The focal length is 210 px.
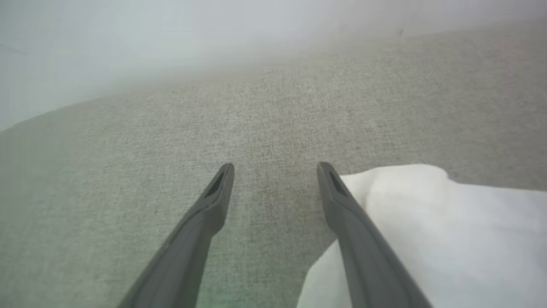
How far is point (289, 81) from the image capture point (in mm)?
160

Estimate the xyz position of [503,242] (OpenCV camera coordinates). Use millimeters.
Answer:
(96, 33, 83)

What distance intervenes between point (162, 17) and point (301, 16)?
172 mm

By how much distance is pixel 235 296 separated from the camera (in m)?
0.094

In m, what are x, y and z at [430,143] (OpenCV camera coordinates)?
(0.087, -0.011, 0.114)

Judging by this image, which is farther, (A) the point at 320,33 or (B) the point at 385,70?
(A) the point at 320,33

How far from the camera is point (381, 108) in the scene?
0.433ft

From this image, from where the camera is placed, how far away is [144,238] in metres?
0.113

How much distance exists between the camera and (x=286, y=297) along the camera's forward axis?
9.1 centimetres

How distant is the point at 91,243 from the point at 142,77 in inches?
11.17

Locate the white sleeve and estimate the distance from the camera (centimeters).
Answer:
(427, 214), 9.1 centimeters

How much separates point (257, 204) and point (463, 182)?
104 mm

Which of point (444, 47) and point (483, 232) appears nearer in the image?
point (483, 232)

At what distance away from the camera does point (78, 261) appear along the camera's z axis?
0.115m

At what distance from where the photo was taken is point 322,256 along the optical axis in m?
0.095

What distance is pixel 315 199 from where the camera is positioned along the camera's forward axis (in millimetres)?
107
